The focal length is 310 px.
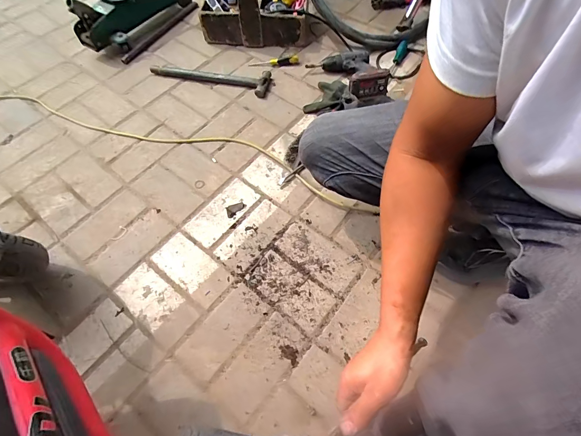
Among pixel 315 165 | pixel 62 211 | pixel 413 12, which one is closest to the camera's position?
pixel 315 165

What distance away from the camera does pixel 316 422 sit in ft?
1.78

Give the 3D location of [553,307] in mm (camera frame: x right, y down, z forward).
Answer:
(151, 52, 176)

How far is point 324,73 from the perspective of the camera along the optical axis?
0.94m

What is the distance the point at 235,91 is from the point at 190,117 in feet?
0.53

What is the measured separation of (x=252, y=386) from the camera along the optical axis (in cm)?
57.7

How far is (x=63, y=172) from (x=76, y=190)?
3.15 inches

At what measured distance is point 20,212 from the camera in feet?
2.51

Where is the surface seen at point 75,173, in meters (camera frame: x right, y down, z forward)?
(-0.574, -0.119, 0.821)

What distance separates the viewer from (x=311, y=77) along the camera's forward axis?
953mm

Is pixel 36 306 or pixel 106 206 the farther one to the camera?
pixel 106 206

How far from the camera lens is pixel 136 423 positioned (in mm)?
546

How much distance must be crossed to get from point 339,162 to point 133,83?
816 mm

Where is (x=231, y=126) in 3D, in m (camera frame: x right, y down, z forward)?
(-0.171, -0.265, 0.890)

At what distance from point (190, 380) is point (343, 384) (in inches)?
13.57

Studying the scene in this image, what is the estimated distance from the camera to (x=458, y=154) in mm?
331

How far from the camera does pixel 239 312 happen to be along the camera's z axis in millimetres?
636

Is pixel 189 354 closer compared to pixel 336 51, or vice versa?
pixel 189 354

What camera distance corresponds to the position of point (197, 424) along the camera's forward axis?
54.8cm

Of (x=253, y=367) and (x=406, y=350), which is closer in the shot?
(x=406, y=350)

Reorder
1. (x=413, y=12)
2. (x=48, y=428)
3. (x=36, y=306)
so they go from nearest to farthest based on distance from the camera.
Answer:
1. (x=48, y=428)
2. (x=36, y=306)
3. (x=413, y=12)

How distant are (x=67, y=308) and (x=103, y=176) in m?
0.34

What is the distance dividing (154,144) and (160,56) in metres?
0.43
